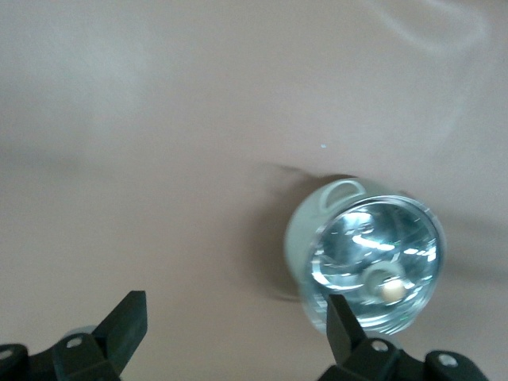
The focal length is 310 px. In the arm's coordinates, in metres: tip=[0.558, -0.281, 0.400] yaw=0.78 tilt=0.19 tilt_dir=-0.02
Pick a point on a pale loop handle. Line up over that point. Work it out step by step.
Pale loop handle: pixel (327, 205)
Where the gripper would land: (220, 178)
Offset right in the image ≈ 0.160 m
Offset up in the image ≈ -0.027 m
Image right, in the arm's axes = (cos(yaw), sin(yaw)) = (cos(0.78), sin(0.78)) = (0.711, 0.703)
Image up, in the arm's axes = (-sin(yaw), cos(yaw)) = (-0.703, 0.711)
Move = offset right × image right + offset up × image up = 0.160 × (0.711, 0.703) + (-0.027) × (-0.703, 0.711) = (0.133, 0.093) m
Target = tip + move = (0.558, -0.281) + (0.133, 0.093) = (0.691, -0.188) m
Distance to move = √(0.133² + 0.093²) = 0.162 m
Already lined up (within 0.02 m)? 0.162 ≥ 0.02, so no
